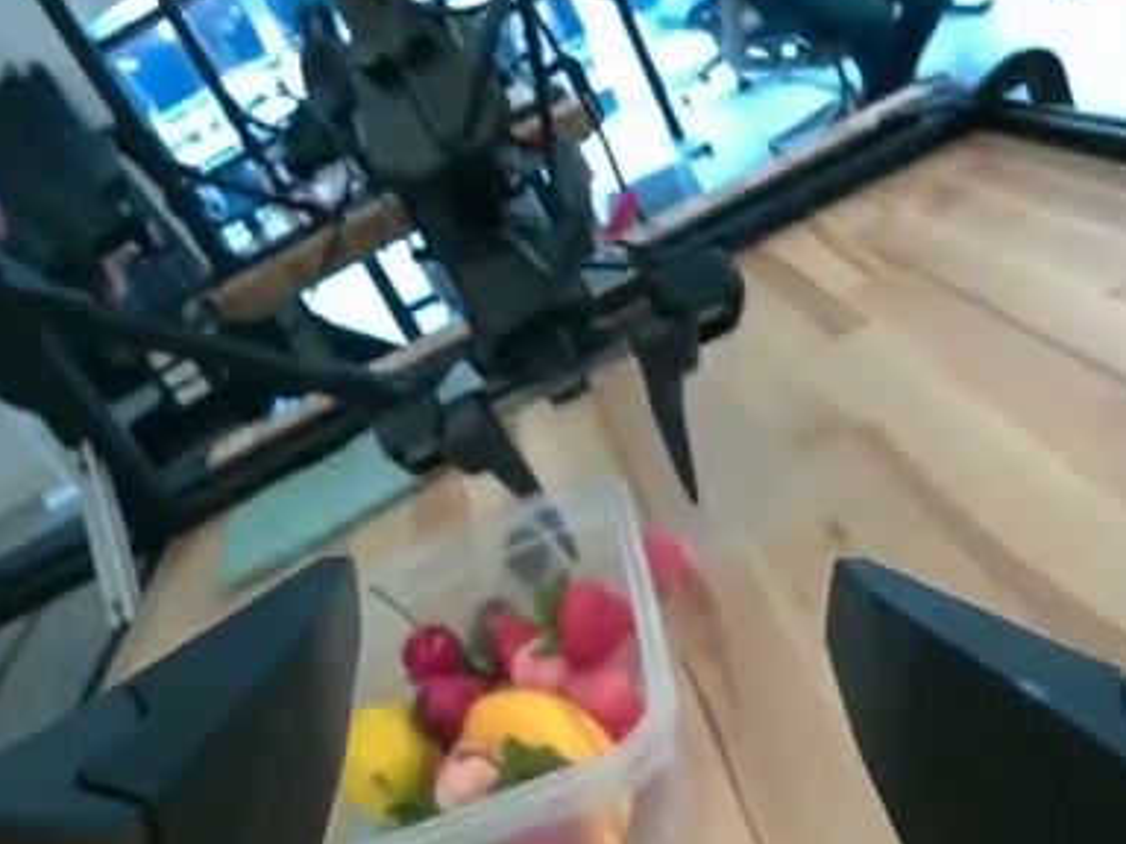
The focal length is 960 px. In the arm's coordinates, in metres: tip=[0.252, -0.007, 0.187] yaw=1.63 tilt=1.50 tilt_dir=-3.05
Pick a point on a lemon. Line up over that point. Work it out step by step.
Lemon: at (394, 760)
Going straight down, the gripper lands: below the image
Error right in the image: about -0.146 m
Error up in the image: about 0.190 m
Image right, in the arm's axes = (cos(yaw), sin(yaw)) = (cos(1.63), sin(1.63)) = (-0.059, 0.998)
Image up, in the arm's axes = (-sin(yaw), cos(yaw)) = (-0.998, -0.059)
Move = error right * image right + error up * image up = -0.146 * (-0.059, 0.998) + 0.190 * (-0.998, -0.059) = (-0.181, -0.157) m
Goal = tip + move = (0.252, -0.007) + (-0.181, -0.157) = (0.071, -0.164) m
Distance to move = sqrt((-0.181)^2 + (-0.157)^2) = 0.240 m
Lined up already (within 0.02 m)? 0.240 >= 0.02, so no
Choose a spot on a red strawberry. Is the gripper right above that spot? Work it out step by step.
Red strawberry: at (596, 625)
Going straight down, the gripper lands: below the image
Error right in the image: about -0.056 m
Error up in the image: about 0.215 m
Image right, in the arm's axes = (cos(yaw), sin(yaw)) = (cos(1.63), sin(1.63)) = (-0.059, 0.998)
Image up, in the arm's axes = (-sin(yaw), cos(yaw)) = (-0.998, -0.059)
Move = error right * image right + error up * image up = -0.056 * (-0.059, 0.998) + 0.215 * (-0.998, -0.059) = (-0.211, -0.069) m
Goal = tip + move = (0.252, -0.007) + (-0.211, -0.069) = (0.041, -0.076) m
Distance to move = sqrt((-0.211)^2 + (-0.069)^2) = 0.222 m
Lined up (within 0.02 m)? 0.222 >= 0.02, so no
